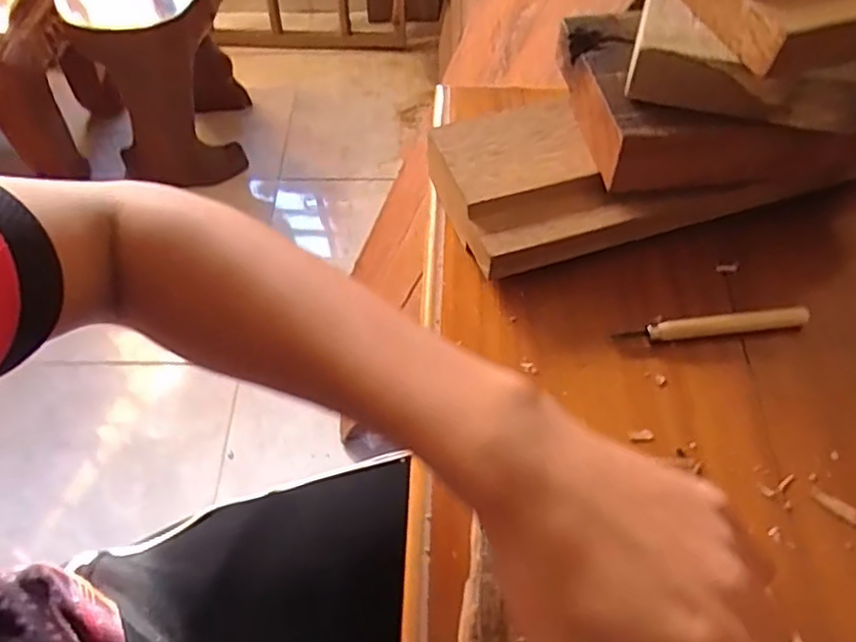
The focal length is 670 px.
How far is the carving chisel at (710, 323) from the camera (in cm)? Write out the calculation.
Endpoints: (611, 337), (810, 315)
Real span ≈ 13.0 cm
Span in the image = √((810 - 611)² + (337 - 315)²) = 200 px
Depth = focal length × real span / span in the image = 670 × 13.0 / 200 = 43.5 cm
